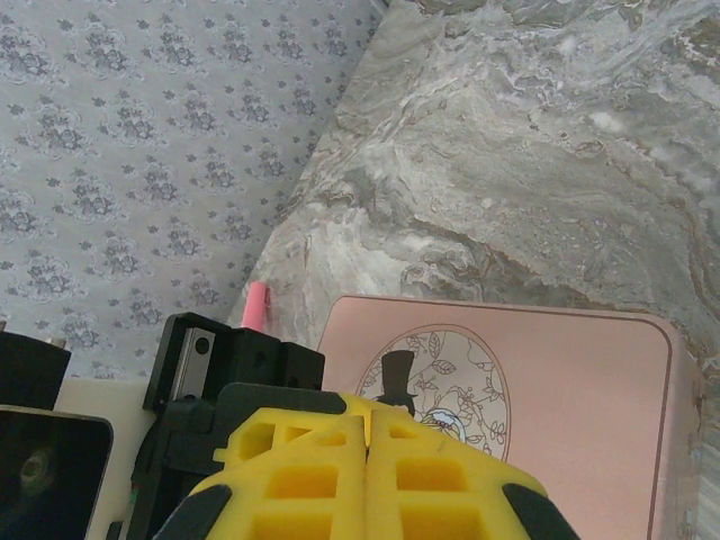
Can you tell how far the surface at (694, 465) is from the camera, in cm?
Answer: ~23.7 cm
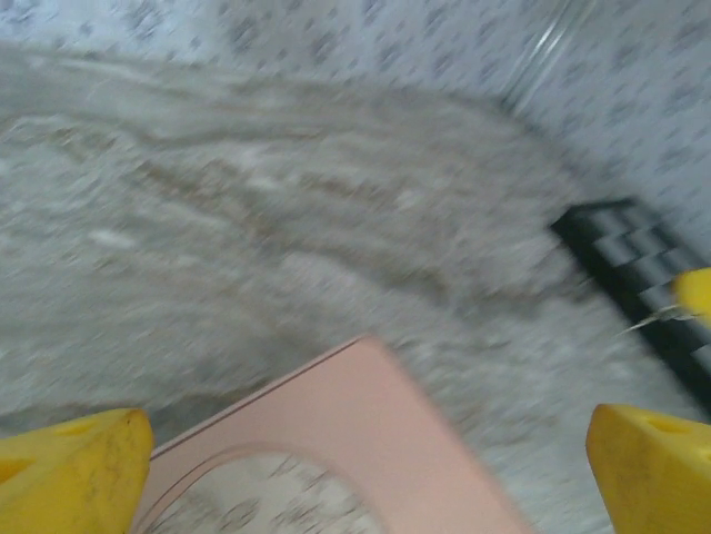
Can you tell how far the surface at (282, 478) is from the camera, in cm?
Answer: ~19.7 cm
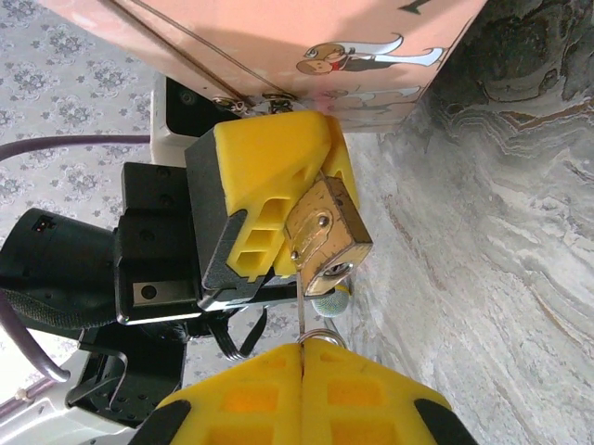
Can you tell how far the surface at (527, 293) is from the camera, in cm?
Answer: ~15.5 cm
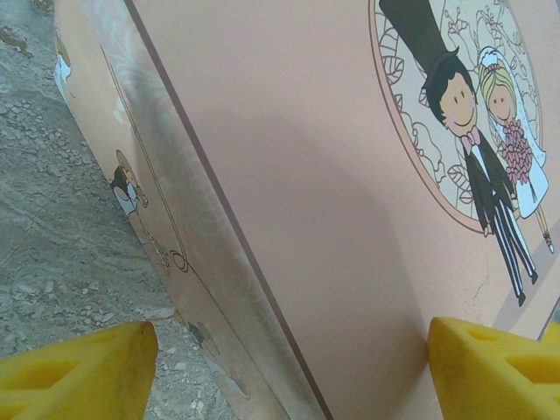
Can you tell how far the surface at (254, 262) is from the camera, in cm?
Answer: ~6.6 cm
